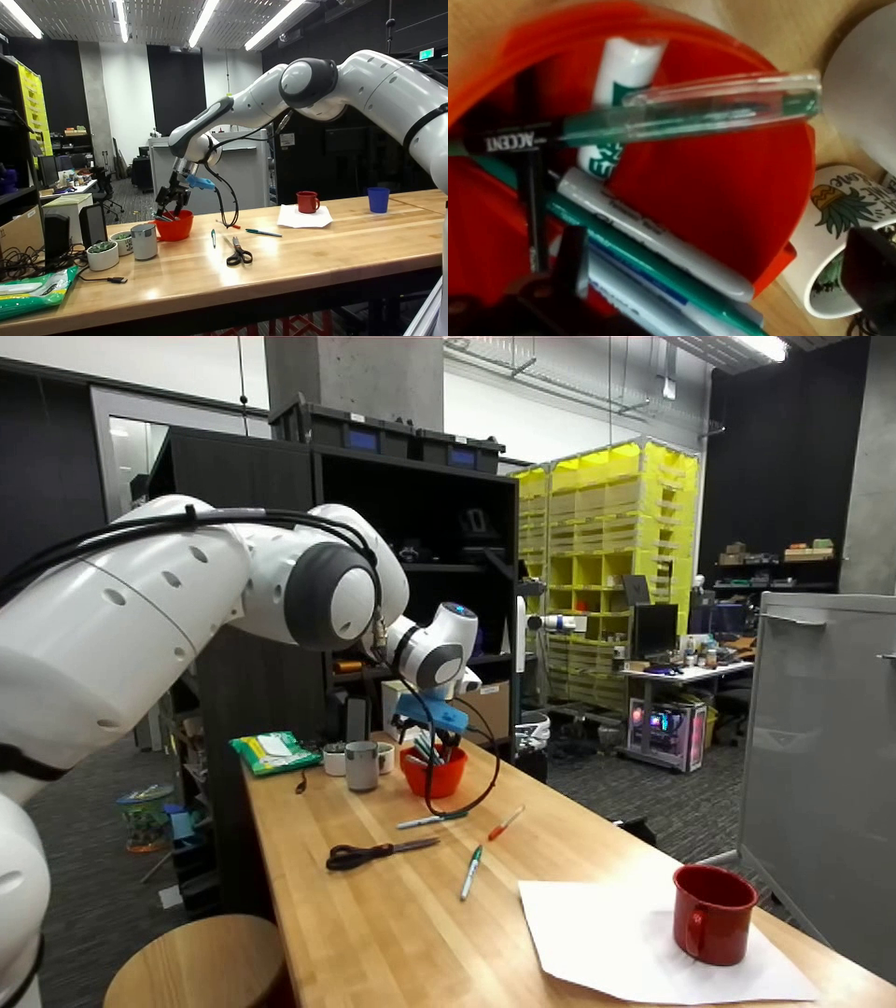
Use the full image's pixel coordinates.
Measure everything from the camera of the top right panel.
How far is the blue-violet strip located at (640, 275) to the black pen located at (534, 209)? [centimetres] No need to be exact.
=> 4 cm
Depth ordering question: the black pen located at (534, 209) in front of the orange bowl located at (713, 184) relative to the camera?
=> yes
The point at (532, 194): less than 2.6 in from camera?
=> no
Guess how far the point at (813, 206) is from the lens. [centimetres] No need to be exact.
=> 27 cm
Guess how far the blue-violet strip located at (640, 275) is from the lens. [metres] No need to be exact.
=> 0.17 m
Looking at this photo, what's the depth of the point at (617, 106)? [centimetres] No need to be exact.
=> 14 cm
